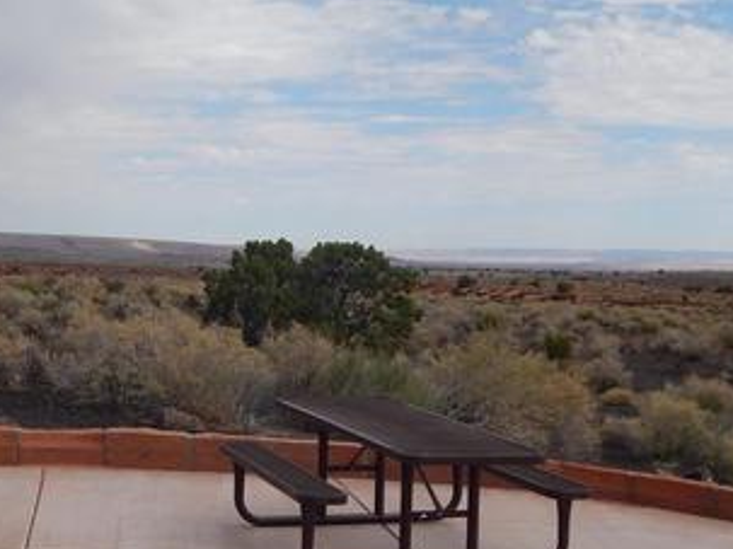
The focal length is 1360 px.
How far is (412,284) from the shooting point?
19398 millimetres

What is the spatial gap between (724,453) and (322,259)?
7.95 metres

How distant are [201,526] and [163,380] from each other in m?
3.97

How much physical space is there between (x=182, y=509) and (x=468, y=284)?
59.0 metres

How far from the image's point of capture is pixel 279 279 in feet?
60.5

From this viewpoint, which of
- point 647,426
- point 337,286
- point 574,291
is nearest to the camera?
point 647,426

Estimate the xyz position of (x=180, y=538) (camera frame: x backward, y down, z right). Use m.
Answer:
(-7.36, 1.44, -1.02)

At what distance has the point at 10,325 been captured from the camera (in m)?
17.2

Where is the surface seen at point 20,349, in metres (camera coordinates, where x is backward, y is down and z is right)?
(-13.63, 0.76, -3.51)

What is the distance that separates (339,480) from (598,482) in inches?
70.6

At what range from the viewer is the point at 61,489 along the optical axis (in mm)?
8371

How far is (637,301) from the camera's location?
5360cm

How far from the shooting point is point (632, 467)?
11836 mm

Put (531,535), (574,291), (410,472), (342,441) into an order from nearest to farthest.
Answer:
(410,472), (531,535), (342,441), (574,291)

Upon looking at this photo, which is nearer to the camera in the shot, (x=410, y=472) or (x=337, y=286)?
(x=410, y=472)

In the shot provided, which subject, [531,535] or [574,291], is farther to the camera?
[574,291]

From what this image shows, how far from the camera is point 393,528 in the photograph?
321 inches

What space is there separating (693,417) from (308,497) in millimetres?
6818

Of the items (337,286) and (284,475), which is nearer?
(284,475)

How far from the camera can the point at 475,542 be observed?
22.8 ft

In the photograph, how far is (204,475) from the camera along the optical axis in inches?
365

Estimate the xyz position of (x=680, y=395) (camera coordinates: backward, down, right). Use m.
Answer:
(-16.74, 1.47, 3.80)

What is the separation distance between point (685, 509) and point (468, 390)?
3.68m
